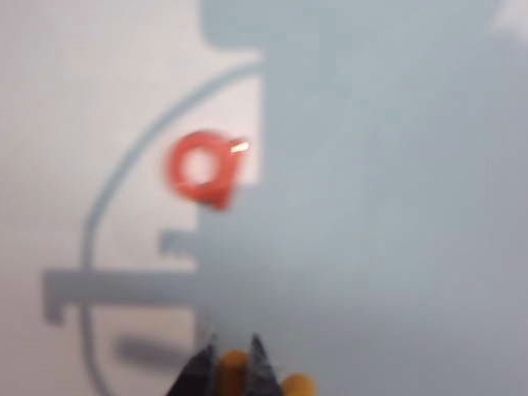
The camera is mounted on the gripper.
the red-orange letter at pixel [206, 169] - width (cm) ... 2.3
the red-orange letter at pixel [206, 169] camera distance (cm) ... 14.3
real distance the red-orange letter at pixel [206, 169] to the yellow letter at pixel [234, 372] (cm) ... 6.2
